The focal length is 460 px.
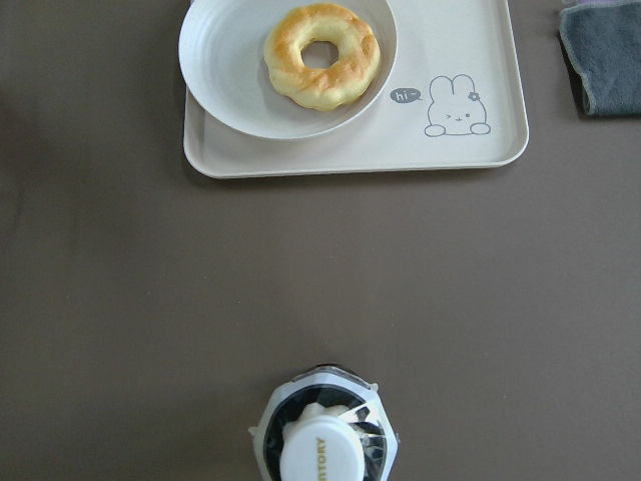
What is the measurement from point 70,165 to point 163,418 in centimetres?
24.0

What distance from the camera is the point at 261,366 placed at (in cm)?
37.3

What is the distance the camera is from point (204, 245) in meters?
0.400

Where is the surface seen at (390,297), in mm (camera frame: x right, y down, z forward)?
(57, 48, 385)

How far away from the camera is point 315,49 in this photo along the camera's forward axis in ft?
1.432

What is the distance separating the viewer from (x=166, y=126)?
431 mm

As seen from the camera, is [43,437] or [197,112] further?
[197,112]

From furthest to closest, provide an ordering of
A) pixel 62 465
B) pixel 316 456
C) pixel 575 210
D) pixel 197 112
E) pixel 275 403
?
pixel 197 112, pixel 575 210, pixel 62 465, pixel 275 403, pixel 316 456

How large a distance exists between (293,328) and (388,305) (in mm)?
80

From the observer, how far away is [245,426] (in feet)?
1.187

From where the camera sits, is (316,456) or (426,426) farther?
(426,426)

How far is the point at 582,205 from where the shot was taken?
40.2 cm

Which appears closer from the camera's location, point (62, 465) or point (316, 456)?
point (316, 456)

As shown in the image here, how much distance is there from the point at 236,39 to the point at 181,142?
0.381ft

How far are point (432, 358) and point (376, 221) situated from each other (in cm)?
12.2

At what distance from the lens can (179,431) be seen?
0.362m

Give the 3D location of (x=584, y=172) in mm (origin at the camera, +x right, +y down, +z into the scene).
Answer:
(232, -59, 409)

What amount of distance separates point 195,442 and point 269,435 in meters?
0.188

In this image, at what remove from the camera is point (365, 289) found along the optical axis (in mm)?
387

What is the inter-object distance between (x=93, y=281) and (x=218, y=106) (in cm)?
18.7

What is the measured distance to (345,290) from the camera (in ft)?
1.271

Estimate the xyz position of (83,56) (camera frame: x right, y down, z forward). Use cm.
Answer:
(-23.3, -17.9, 45.3)

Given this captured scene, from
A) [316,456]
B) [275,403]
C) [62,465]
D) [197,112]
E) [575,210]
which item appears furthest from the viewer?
[197,112]
